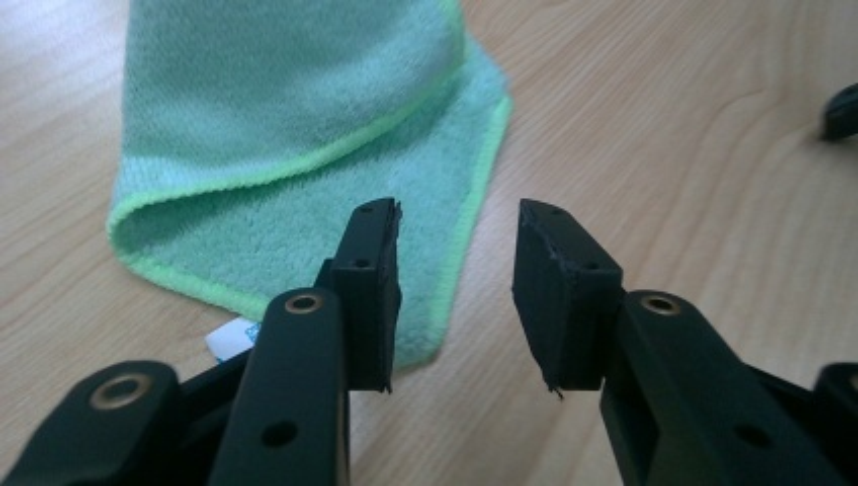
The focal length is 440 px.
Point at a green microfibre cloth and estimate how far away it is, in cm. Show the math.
Pixel: (314, 106)
Edge pixels: (124, 94), (481, 200)
Size in pixels = √((481 - 124)² + (200 - 94)²) = 372 px
True size ≈ 12.2 cm
Depth = focal length · true size / size in pixels = 440 · 12.2 / 372 = 14.4 cm
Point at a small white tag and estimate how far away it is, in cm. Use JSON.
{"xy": [231, 339], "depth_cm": 13.0}
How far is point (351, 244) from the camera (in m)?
0.09
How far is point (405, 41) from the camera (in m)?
0.16
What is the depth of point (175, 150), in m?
0.14
